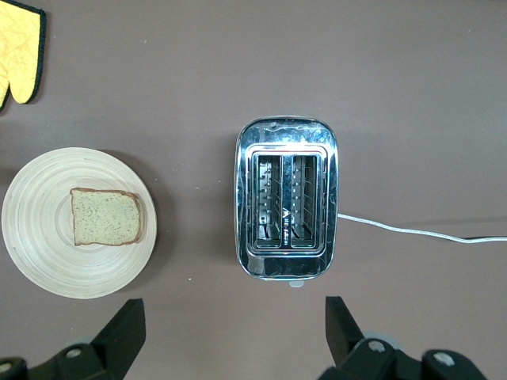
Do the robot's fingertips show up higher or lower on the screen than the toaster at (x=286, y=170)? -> lower
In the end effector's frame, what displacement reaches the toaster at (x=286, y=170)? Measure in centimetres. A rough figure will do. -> right: 6 centimeters, then up: 6 centimeters, then forward: 30 centimeters
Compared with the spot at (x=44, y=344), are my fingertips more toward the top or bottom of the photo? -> top
